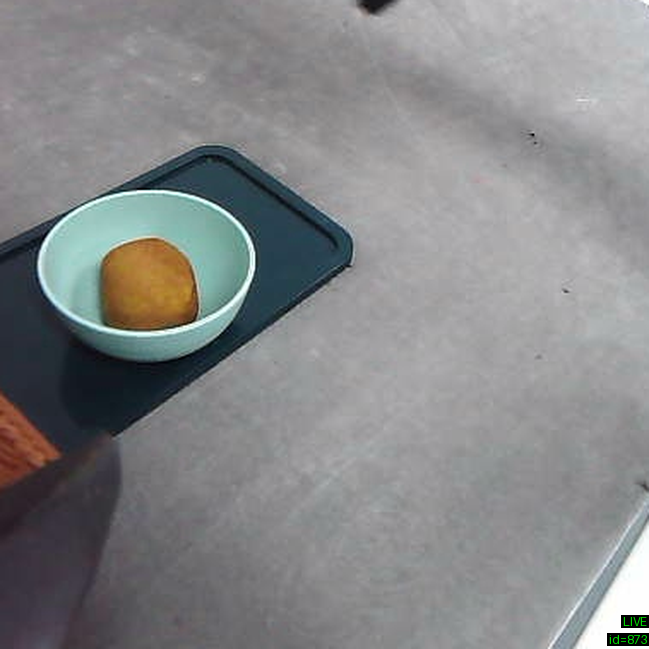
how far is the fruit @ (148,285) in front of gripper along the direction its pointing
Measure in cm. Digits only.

32.4

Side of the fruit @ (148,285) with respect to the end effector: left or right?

left

